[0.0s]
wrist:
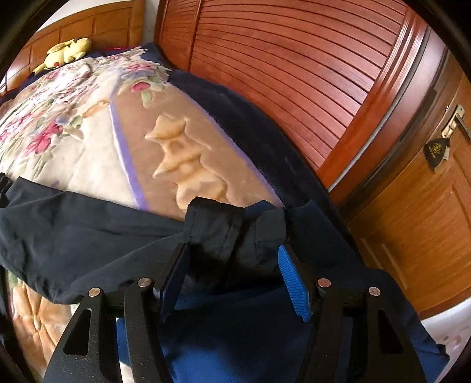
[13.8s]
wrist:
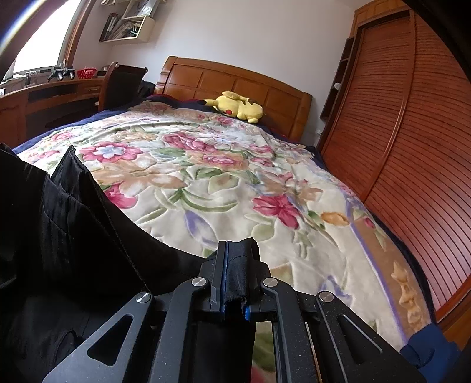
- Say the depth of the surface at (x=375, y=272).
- Around 0.338 meters.
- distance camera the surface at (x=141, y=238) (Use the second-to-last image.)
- About 0.157 meters from the camera.
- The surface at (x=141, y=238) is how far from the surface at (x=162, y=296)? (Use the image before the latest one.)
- I'd say 0.110 meters.
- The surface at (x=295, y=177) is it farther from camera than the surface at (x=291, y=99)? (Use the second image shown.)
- No
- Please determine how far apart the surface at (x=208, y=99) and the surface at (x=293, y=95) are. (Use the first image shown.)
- They're about 0.178 meters apart.
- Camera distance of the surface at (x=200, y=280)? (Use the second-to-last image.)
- Depth: 0.115 meters.
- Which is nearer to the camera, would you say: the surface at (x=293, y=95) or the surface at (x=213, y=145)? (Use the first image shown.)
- It looks like the surface at (x=213, y=145) is nearer.
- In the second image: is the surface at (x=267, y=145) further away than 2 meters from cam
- No
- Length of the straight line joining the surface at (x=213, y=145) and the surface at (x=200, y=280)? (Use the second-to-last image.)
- Around 0.169 meters.
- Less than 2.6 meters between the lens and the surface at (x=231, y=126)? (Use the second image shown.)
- Yes
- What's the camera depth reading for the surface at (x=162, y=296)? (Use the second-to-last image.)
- Looks like 0.065 meters.
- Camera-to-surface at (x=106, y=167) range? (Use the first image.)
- The surface at (x=106, y=167) sits about 0.204 meters away.
